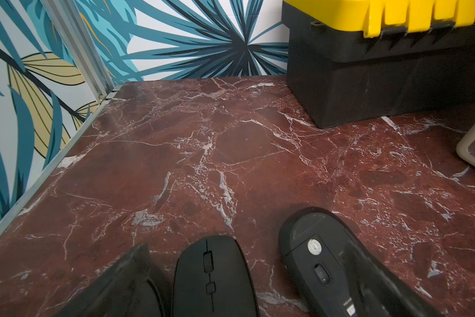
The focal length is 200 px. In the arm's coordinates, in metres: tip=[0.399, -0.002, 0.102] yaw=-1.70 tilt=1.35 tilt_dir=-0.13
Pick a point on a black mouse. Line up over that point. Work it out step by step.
Black mouse: at (213, 290)
Going straight down, the gripper lands at: (246, 294)
Error right in the image ~ -0.024 m
Error up in the image ~ 0.003 m
Image right, in the arm's axes = (cos(yaw), sin(yaw)) = (cos(-1.70), sin(-1.70)) = (-0.129, -0.992)
Image up, in the arm's axes = (-sin(yaw), cos(yaw)) = (0.992, -0.129)
Move = error right * image right + error up * image up = -0.024 * (-0.129, -0.992) + 0.003 * (0.992, -0.129) = (0.006, 0.023) m
New position = tip + move = (0.399, -0.002) + (0.006, 0.023) = (0.405, 0.021) m
Distance to move = sqrt(0.006**2 + 0.023**2) = 0.024 m
Lined up already (within 0.02 m)? 0.024 >= 0.02, so no
